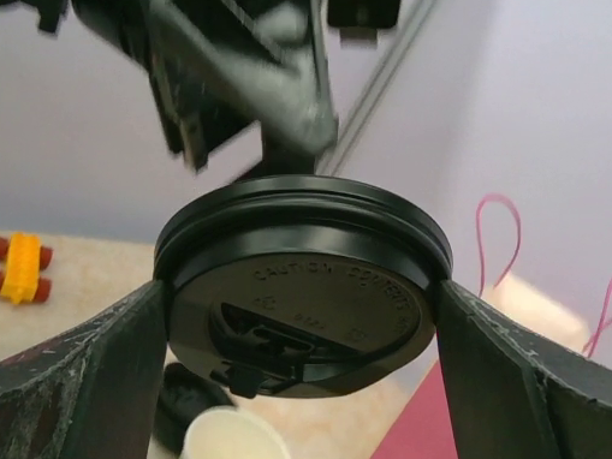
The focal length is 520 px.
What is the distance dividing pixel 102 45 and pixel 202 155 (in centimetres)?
48.1

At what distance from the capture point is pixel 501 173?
30.48 inches

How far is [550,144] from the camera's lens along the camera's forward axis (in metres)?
0.728

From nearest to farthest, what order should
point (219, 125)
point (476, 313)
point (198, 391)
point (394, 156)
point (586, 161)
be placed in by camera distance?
point (476, 313) < point (219, 125) < point (198, 391) < point (586, 161) < point (394, 156)

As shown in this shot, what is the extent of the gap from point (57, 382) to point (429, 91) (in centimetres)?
87.4

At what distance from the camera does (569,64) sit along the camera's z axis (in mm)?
719

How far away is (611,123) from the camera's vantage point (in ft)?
2.211

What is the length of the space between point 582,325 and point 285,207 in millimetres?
575

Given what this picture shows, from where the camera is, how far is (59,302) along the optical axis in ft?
1.987

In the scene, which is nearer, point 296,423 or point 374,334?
point 374,334

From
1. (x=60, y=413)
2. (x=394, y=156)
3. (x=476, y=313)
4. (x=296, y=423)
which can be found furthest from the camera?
(x=394, y=156)

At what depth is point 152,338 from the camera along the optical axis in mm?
125

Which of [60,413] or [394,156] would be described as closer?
[60,413]

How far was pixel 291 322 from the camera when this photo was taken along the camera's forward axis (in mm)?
145

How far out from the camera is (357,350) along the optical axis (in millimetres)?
154

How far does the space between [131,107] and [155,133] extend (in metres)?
0.057

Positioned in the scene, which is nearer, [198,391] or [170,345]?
[170,345]

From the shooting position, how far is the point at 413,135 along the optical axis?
89.5cm

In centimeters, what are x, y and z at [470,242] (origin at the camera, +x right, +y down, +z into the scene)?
(25.5, 1.9, 79.8)

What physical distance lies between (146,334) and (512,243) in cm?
71.6

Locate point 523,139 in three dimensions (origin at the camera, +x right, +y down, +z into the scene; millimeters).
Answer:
(321, -132, 755)

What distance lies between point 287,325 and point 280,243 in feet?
0.103

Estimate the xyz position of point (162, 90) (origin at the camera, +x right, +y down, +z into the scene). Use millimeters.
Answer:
(-63, -61, 228)
